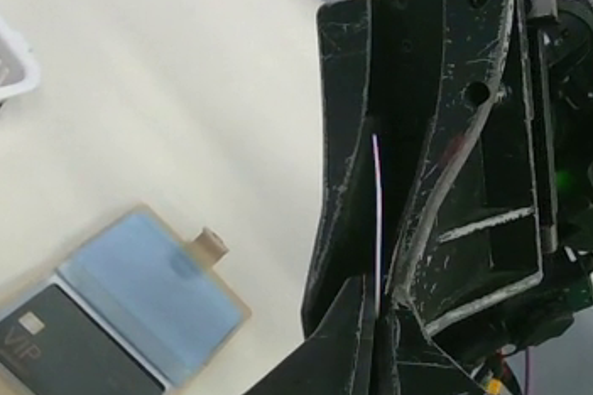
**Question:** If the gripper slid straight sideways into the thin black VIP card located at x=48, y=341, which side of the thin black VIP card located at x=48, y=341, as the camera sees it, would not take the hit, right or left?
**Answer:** left

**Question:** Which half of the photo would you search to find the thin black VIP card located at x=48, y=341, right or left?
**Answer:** left

